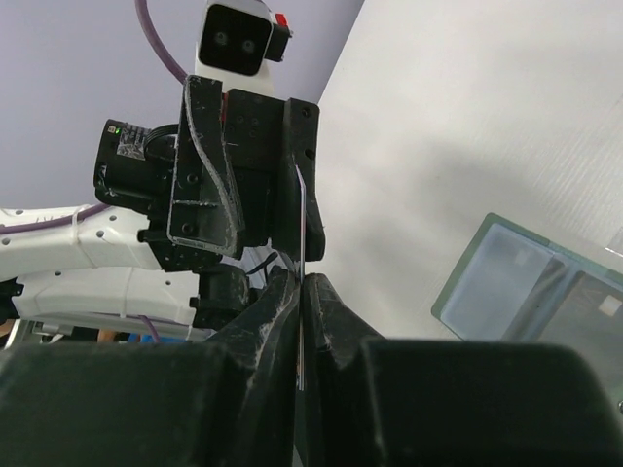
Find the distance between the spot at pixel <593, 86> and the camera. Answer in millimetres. Depth: 268 millimetres.
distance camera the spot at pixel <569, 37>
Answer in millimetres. That's 291 millimetres.
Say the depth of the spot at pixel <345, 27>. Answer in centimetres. 70.5 centimetres or so.
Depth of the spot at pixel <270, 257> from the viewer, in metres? I'd estimate 0.627 metres.
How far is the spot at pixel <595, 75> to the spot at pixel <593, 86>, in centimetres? Around 0.9 centimetres.
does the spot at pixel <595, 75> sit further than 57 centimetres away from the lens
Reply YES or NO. NO
